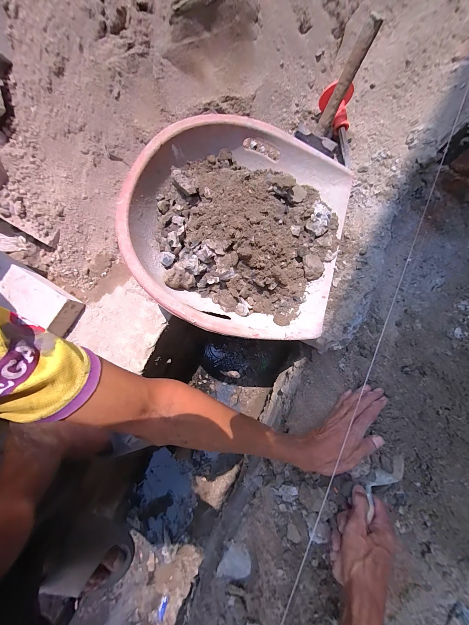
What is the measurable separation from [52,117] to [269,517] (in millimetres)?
1005

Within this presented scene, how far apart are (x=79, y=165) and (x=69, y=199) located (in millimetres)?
89

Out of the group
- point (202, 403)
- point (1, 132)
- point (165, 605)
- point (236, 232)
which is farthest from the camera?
point (165, 605)

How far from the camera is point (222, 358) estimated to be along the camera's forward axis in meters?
0.95

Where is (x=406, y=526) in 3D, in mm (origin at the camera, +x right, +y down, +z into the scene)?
(306, 382, 421)

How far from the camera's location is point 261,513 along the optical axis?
45.5cm

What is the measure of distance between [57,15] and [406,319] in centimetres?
94.9

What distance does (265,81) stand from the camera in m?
0.55

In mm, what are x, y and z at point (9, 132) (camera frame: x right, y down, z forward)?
(-592, -474, 622)

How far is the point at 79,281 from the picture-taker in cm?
67.5

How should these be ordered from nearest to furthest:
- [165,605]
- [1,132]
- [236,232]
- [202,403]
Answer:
[202,403] → [236,232] → [1,132] → [165,605]

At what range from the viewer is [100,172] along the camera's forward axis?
590 mm

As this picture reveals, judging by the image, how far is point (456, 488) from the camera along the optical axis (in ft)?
1.35

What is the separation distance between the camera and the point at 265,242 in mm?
408

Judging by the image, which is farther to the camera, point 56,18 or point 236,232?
point 56,18

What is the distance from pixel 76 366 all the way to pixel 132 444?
1.114ft

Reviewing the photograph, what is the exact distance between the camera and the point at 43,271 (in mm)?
707

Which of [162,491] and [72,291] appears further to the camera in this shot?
[162,491]

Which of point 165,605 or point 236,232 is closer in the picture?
point 236,232

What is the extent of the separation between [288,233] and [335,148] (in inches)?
11.35

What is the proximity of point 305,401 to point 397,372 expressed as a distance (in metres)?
0.20

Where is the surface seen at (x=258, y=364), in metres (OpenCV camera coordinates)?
(0.094, 0.207, 0.946)

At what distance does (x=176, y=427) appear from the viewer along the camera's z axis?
303 millimetres
